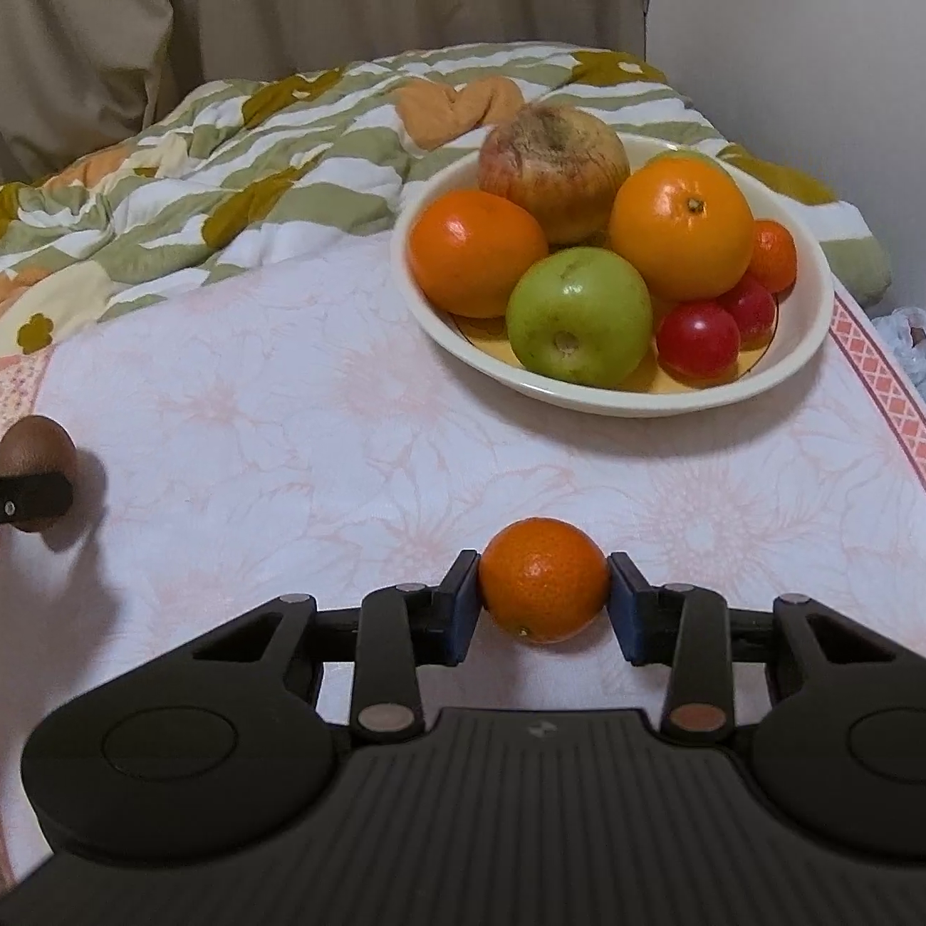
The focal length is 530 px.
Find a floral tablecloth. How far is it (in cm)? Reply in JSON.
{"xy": [305, 442], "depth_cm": 20.1}
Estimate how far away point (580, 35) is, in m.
1.100
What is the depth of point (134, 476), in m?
0.191
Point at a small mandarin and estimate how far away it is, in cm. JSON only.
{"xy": [544, 589], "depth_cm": 12.4}
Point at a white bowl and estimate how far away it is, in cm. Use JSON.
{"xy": [814, 313], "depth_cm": 19.7}
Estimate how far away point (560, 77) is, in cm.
78.5
